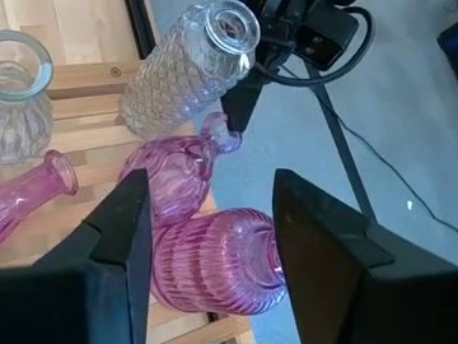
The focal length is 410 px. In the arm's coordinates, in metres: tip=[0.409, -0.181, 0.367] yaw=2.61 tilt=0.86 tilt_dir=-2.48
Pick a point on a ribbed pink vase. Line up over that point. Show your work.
Ribbed pink vase: pixel (218, 275)
Where the gripper would land: (42, 286)
Error right in the image ≈ 0.065 m
Error up in the image ≈ -0.007 m, after correcting for the viewing angle (in raw pixels, the point is above the landing spot)
Image right, in the arm's axes = (cos(yaw), sin(yaw)) = (cos(2.61), sin(2.61)) = (-0.862, 0.507)
Image up, in the arm's axes = (-sin(yaw), cos(yaw)) = (-0.507, -0.862)
Move = error right × image right + error up × image up = 0.065 × (-0.862, 0.507) + (-0.007) × (-0.507, -0.862) = (-0.052, 0.039) m
Target = tip + move = (0.409, -0.181) + (-0.052, 0.039) = (0.357, -0.142) m
Length of the move = √((-0.052)² + 0.039²) = 0.065 m
Lined up already (within 0.02 m)? 0.065 ≥ 0.02, so no
